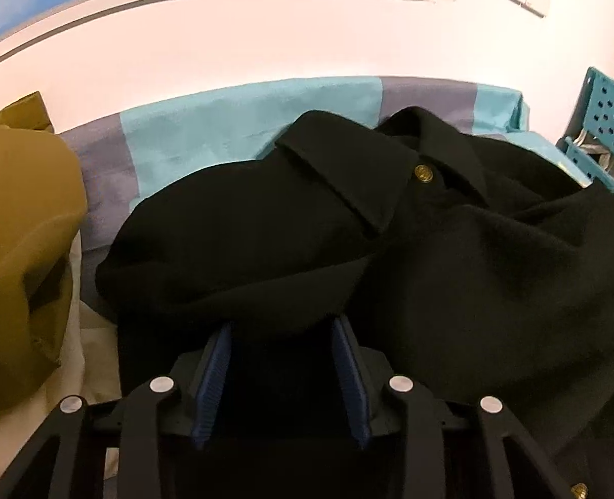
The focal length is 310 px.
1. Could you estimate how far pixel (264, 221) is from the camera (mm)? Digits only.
174
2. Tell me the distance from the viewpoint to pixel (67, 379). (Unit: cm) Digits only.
9
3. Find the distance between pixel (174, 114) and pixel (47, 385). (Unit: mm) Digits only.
224
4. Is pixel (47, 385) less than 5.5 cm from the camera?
no
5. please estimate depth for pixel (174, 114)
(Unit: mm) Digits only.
228
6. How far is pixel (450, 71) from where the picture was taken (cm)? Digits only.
31
